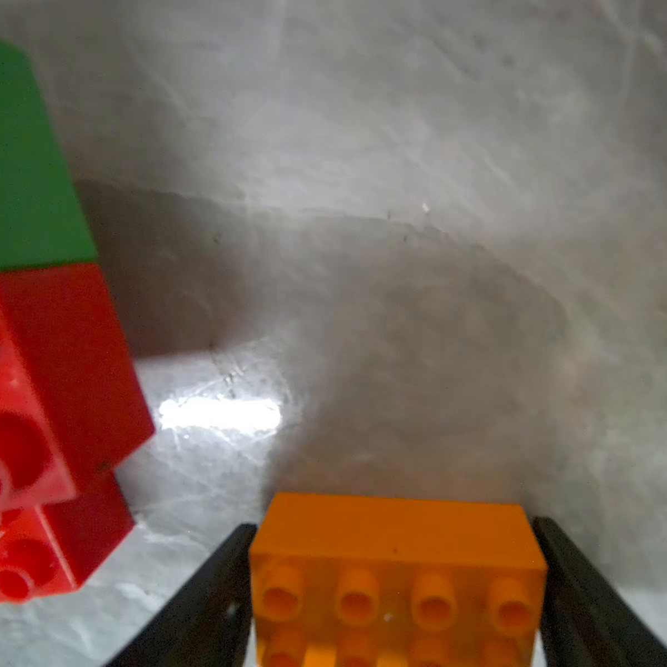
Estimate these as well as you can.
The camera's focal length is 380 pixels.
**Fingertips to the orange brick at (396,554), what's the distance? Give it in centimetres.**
My estimate: 1.5 cm.

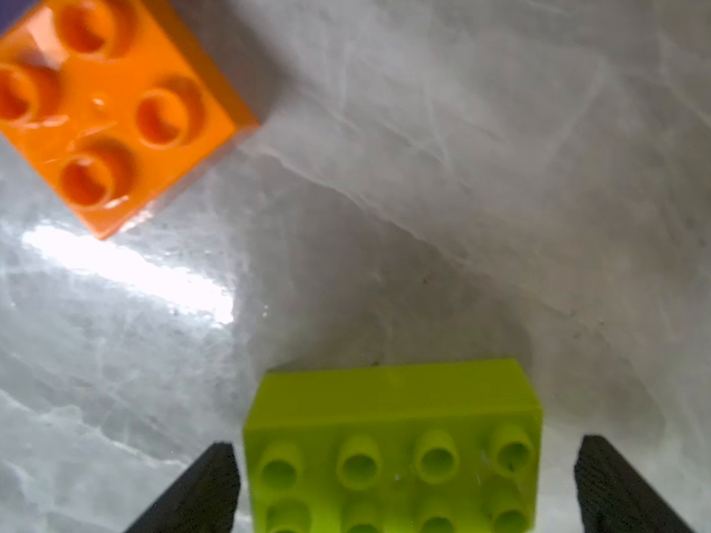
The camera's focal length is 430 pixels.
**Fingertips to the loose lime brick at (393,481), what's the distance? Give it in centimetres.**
My estimate: 0.4 cm.

